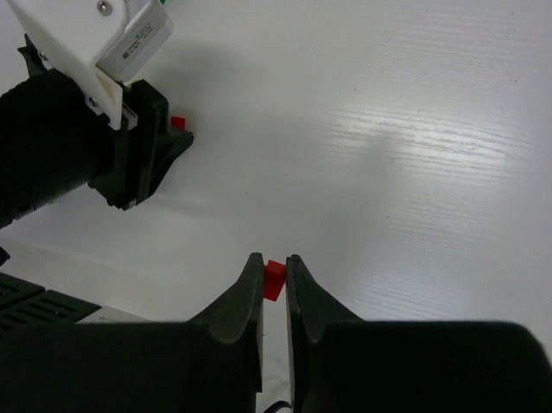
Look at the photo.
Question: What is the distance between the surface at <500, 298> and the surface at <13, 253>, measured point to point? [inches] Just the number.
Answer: 20.2

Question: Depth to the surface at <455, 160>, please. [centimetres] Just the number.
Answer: 26.0

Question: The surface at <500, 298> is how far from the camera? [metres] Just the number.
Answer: 0.266

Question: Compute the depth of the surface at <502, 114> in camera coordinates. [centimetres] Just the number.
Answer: 24.6

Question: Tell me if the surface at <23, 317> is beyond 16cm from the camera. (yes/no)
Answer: Yes

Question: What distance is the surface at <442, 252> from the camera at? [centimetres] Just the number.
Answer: 27.3

